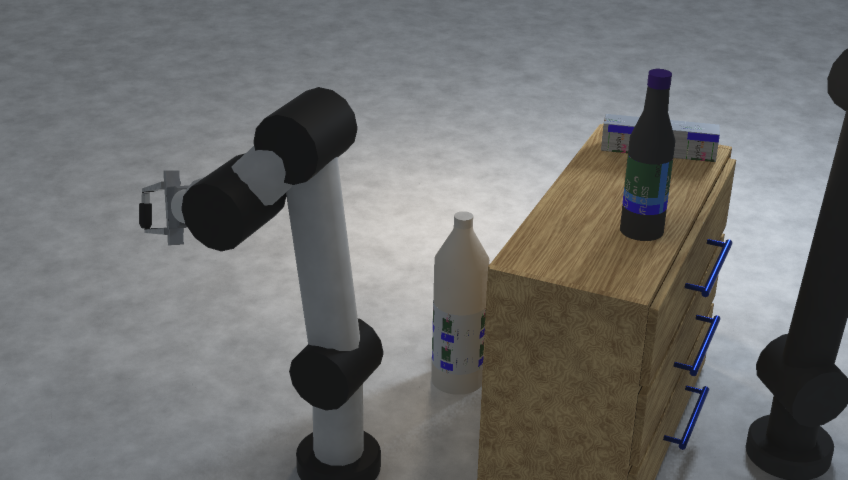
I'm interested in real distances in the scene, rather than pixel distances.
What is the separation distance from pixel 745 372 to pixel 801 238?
1.725 feet

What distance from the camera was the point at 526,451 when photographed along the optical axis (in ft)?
5.718

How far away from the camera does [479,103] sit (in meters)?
3.145

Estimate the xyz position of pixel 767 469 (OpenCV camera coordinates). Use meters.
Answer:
(0.521, 0.348, 1.907)

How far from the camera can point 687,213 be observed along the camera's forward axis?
1776mm

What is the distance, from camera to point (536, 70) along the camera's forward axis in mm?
3348

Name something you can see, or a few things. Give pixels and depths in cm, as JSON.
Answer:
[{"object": "bottle", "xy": [649, 164], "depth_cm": 164.9}]

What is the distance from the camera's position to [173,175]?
1.785 m

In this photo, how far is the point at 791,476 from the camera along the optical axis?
1893 mm

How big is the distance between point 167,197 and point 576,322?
0.602 metres

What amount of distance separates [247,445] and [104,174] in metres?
1.026

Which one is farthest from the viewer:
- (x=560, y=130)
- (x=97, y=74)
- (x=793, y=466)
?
(x=97, y=74)

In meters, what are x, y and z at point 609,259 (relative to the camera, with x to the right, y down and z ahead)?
(0.245, 0.026, 1.659)

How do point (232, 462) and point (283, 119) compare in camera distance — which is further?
point (232, 462)

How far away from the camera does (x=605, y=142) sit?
1945mm

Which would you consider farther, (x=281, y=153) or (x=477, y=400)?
(x=477, y=400)

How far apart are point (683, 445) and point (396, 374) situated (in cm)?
51.2

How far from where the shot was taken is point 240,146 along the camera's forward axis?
2.898m
